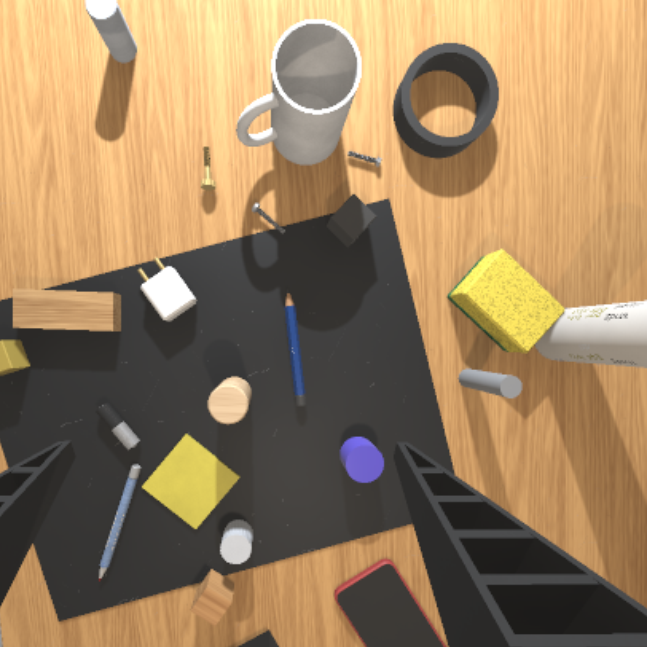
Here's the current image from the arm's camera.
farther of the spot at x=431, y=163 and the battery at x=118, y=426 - the spot at x=431, y=163
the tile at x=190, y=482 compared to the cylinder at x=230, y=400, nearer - the cylinder
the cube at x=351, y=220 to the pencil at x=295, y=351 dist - 5.2 inches
